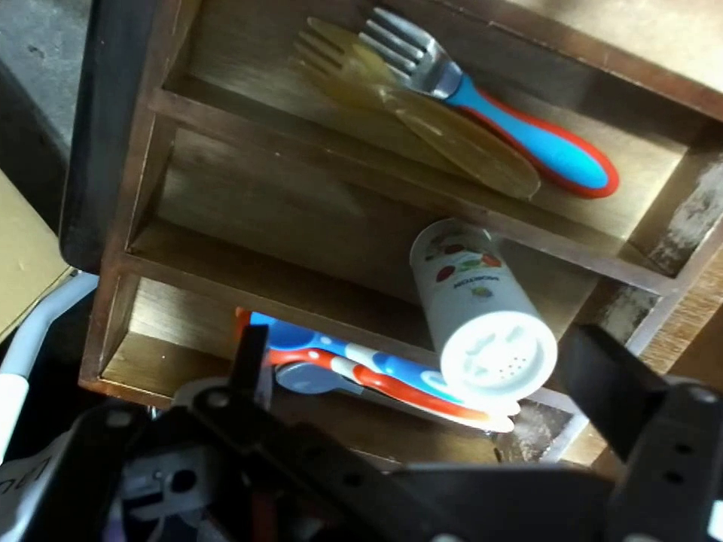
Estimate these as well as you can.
the white-and-grey tube seen at (2, 406) camera distance: 0.389 meters
farther from lens, the white shaker seen at (488, 324) or the surface at (447, 430): the surface at (447, 430)
the surface at (38, 478) distance from viewpoint: 0.621 meters
the surface at (194, 232) z distance from camera: 0.265 meters
the surface at (678, 280) z-depth: 0.246 meters
closer: the surface at (28, 327) or the surface at (555, 154): the surface at (555, 154)
